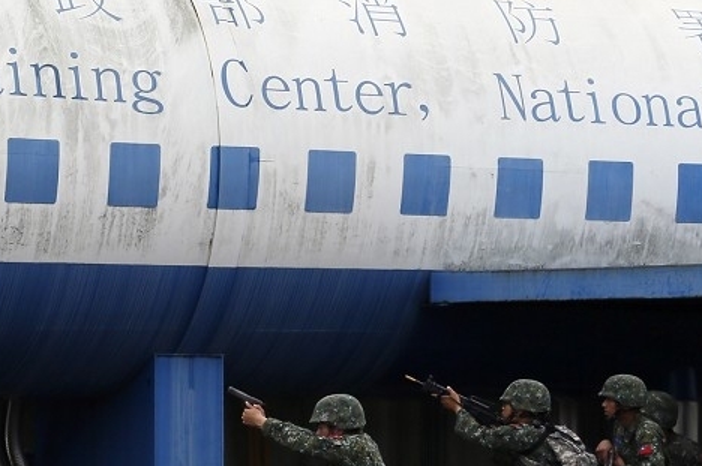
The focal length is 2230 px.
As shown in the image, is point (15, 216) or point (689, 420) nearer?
point (15, 216)

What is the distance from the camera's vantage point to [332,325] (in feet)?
57.4

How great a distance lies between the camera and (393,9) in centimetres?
1778

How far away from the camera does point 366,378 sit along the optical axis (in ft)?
59.9

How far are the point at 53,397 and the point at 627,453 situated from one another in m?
4.69

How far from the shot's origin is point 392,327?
17.7 metres

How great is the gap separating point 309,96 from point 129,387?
106 inches

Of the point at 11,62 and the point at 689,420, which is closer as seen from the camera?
the point at 11,62

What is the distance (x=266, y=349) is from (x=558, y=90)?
311cm

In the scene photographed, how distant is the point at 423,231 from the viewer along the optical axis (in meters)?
17.3

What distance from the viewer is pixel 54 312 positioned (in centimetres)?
1642

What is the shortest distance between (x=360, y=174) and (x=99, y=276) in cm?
217

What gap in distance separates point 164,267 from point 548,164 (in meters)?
3.22

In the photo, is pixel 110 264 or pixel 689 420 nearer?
pixel 110 264

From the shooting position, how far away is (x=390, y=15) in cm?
1772

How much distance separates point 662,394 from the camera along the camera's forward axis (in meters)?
16.2

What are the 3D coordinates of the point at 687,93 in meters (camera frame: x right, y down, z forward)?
(2.72, -1.13, 18.18)

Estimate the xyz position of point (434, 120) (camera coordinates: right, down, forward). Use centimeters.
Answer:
(64, -87, 1734)

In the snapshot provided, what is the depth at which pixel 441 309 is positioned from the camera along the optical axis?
17.7m

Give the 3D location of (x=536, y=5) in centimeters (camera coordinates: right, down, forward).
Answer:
(151, -186, 1834)

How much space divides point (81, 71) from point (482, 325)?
4.02 m
